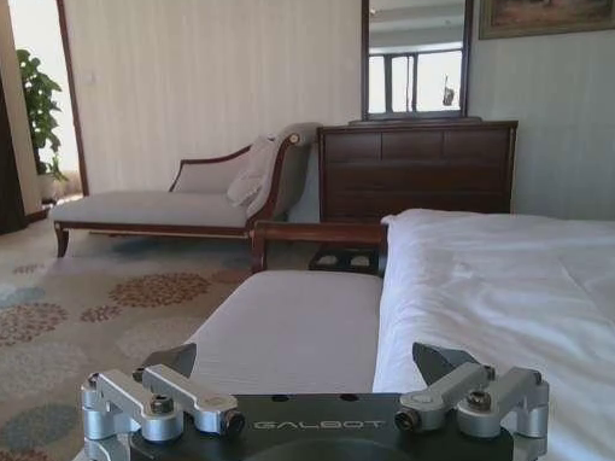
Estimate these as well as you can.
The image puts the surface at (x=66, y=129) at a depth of 5.1 m.
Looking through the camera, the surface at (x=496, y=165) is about 2.8 m away.
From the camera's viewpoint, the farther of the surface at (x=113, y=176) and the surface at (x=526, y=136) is the surface at (x=113, y=176).
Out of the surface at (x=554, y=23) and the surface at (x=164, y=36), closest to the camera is the surface at (x=554, y=23).
